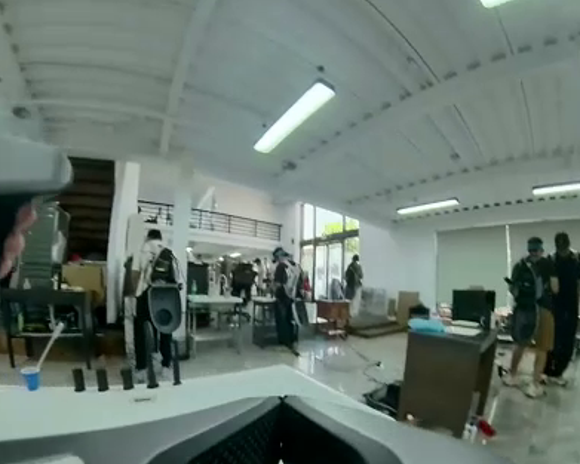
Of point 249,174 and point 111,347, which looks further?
point 249,174

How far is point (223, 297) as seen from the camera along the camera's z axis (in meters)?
2.964

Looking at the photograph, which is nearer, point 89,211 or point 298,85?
point 298,85

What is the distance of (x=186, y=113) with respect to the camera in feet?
7.843

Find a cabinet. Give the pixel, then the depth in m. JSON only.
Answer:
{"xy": [450, 375], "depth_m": 0.925}

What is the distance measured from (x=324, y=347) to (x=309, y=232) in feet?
10.923

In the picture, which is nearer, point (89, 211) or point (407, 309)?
point (89, 211)

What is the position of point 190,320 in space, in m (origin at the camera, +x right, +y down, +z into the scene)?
(-1.370, 1.170, 2.711)

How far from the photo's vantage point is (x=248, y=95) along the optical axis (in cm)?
220.3

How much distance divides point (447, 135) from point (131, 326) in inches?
166.88

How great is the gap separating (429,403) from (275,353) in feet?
7.395

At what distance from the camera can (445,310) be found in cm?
428.1

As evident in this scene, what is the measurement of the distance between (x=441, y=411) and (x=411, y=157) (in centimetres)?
310.0

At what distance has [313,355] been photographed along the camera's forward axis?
2851 mm

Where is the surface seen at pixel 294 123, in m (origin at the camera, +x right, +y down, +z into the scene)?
(0.046, -1.074, 2.202)

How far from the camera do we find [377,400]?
1.470m

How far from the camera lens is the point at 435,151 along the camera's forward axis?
9.128 feet

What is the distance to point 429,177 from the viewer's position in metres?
3.449
